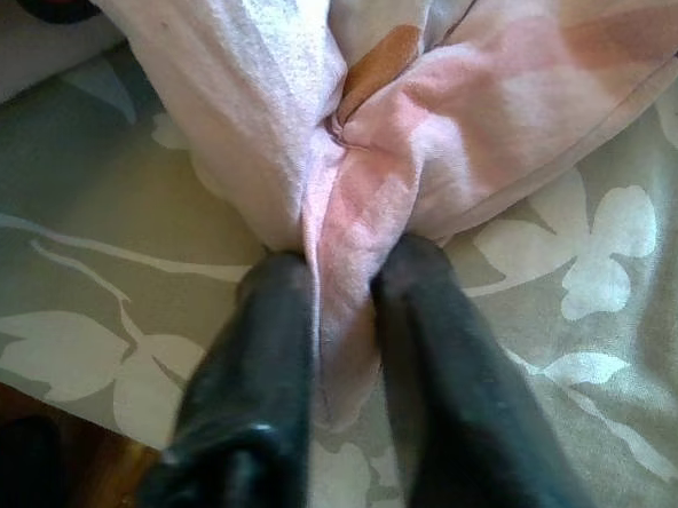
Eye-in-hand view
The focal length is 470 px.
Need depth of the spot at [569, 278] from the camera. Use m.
0.111
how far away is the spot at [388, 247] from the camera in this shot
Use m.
0.085
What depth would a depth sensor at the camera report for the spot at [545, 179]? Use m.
0.100
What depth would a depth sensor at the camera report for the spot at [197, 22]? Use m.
0.064
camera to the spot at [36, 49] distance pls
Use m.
0.097
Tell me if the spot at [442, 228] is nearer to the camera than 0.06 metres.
nope
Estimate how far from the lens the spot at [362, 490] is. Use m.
0.125
